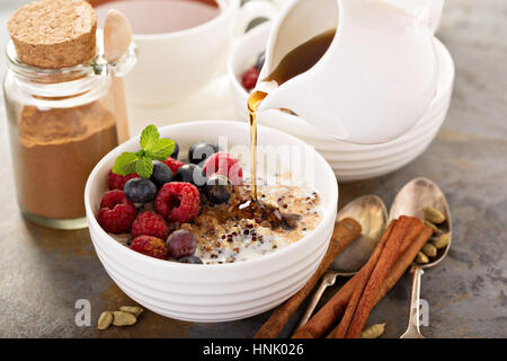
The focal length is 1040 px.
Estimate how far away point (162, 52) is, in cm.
65.4
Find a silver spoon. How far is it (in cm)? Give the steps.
Pixel: (415, 208)
Edge pixels: (416, 337), (423, 178)
Span in pixels = sqrt((423 - 416)^2 + (337 - 178)^2) = 159 px
Physical span: about 9.5 cm
Distance from the camera = focal length * physical span / span in pixels = 1040 * 9.5 / 159 = 62.1 cm
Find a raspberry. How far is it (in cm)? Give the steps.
Pixel: (178, 202)
Edge pixels: (154, 201), (198, 203)
Span in pixels = sqrt((198 - 154)^2 + (203 - 201)^2) = 44 px
Physical span: about 2.3 cm
Distance from the camera = focal length * physical span / span in pixels = 1040 * 2.3 / 44 = 54.4 cm
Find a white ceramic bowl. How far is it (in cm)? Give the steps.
Pixel: (213, 279)
Edge pixels: (100, 261), (332, 225)
Span in pixels = sqrt((332 - 100)^2 + (261 - 225)^2) = 235 px
Physical span: about 11.6 cm
Distance from the camera = focal length * physical span / span in pixels = 1040 * 11.6 / 235 = 51.3 cm
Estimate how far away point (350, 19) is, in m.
0.496
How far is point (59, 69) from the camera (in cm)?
56.6
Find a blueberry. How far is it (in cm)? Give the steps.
Pixel: (140, 191)
Edge pixels: (123, 188), (156, 192)
Span in pixels = sqrt((156 - 123)^2 + (192 - 188)^2) = 33 px
Physical span: about 1.7 cm
Distance from the camera = focal length * physical span / span in pixels = 1040 * 1.7 / 33 = 53.6 cm
